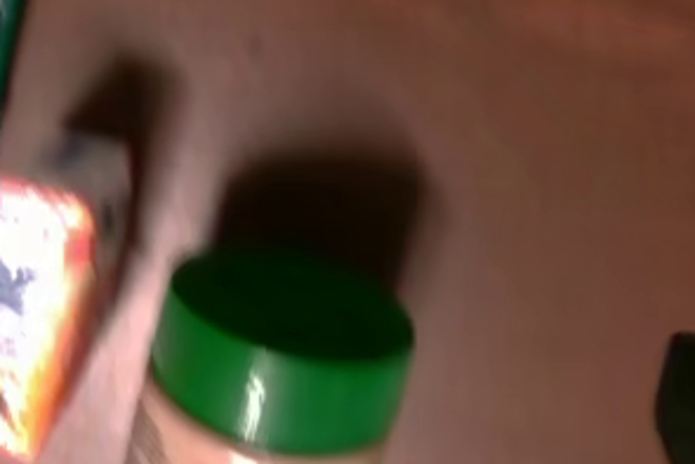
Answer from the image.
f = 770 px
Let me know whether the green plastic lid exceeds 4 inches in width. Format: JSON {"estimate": false}
